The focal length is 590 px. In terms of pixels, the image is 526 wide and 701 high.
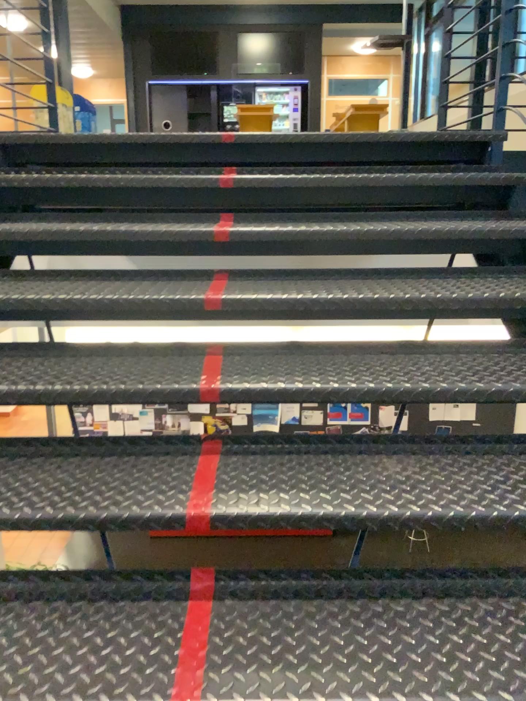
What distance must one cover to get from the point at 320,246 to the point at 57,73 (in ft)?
8.06

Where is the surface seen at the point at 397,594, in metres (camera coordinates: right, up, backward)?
(0.27, -0.51, -1.19)

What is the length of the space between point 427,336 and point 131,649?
1152 mm

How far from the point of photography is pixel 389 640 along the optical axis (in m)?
1.07

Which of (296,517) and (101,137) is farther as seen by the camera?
(101,137)

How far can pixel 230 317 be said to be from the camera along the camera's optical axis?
1.79m

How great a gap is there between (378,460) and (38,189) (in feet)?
5.55

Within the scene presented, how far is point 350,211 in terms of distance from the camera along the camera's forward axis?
7.23ft

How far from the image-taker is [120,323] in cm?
177

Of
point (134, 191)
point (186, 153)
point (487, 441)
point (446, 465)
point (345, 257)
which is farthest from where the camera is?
point (186, 153)

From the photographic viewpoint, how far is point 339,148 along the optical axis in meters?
2.49

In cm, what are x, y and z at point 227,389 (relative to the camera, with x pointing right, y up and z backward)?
(-8, -11, -144)

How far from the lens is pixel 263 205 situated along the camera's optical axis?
88.0 inches

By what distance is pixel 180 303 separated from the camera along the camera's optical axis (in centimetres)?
172

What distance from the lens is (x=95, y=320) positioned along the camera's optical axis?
1.77 metres

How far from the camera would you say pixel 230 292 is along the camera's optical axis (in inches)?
67.9

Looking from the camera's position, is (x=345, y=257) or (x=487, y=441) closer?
(x=487, y=441)

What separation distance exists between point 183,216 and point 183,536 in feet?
4.30

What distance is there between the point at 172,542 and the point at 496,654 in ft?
2.11

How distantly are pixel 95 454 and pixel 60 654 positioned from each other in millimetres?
485

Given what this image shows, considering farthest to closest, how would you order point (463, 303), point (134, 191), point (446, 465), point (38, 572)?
point (134, 191) > point (463, 303) > point (446, 465) > point (38, 572)

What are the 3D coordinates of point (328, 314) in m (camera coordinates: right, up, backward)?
(0.20, 0.08, -1.74)
